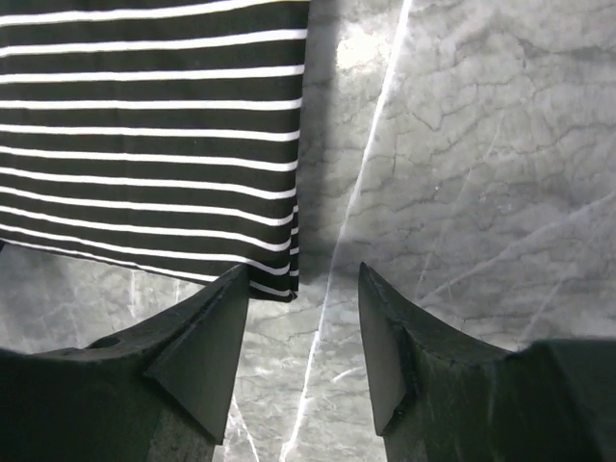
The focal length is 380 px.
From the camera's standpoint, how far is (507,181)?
12.0 cm

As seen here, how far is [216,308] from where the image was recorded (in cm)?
10.2

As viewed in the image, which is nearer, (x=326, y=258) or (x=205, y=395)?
(x=205, y=395)

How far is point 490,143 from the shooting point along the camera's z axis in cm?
11.8

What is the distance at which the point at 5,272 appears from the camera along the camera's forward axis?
247 mm

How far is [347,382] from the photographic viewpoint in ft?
0.572

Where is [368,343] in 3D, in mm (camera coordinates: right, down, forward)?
(17, 36, 119)

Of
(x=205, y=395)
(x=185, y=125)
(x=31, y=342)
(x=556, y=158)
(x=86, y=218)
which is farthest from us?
(x=31, y=342)

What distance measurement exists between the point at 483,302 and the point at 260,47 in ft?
0.380

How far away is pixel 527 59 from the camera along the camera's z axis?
4.20 inches

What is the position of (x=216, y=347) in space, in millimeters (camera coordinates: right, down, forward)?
(-27, 32, 102)

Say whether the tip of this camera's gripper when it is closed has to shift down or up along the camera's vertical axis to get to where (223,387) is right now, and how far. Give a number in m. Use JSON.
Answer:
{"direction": "down", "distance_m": 0.028}

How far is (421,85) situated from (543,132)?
0.128 feet

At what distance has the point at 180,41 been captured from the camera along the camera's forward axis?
0.411 ft

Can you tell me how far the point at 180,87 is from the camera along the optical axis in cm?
13.2

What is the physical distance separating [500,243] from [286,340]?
10.3cm

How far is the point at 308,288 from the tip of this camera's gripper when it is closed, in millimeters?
15

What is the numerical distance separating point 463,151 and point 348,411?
13.1 cm

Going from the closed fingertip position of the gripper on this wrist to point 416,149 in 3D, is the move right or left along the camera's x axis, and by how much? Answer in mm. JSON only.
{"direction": "right", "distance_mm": 39}

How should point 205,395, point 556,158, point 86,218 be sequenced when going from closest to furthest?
point 205,395 → point 556,158 → point 86,218

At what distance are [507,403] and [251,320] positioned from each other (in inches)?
6.04

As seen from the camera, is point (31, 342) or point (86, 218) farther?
point (31, 342)

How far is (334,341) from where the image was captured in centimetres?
16.8

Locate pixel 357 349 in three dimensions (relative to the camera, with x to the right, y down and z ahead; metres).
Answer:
(0.018, 0.053, 0.166)

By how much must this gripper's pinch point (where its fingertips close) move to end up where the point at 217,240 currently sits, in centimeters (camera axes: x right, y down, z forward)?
(-3.4, -1.4, 0.3)

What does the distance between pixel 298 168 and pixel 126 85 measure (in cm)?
7.1

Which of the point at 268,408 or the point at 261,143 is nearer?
the point at 261,143
